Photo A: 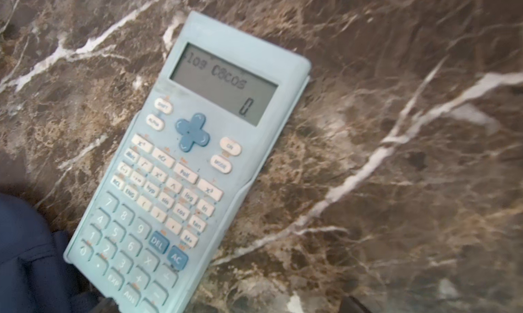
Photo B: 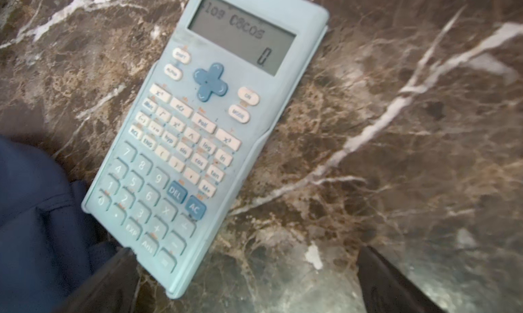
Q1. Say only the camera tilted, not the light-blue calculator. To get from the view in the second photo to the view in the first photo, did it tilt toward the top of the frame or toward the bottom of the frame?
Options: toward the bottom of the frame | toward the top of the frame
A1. toward the top of the frame

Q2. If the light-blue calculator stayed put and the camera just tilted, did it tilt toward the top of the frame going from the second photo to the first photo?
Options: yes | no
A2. yes

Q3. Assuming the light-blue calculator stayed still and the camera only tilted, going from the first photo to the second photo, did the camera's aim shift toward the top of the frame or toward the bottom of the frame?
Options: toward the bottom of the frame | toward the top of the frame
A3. toward the bottom of the frame

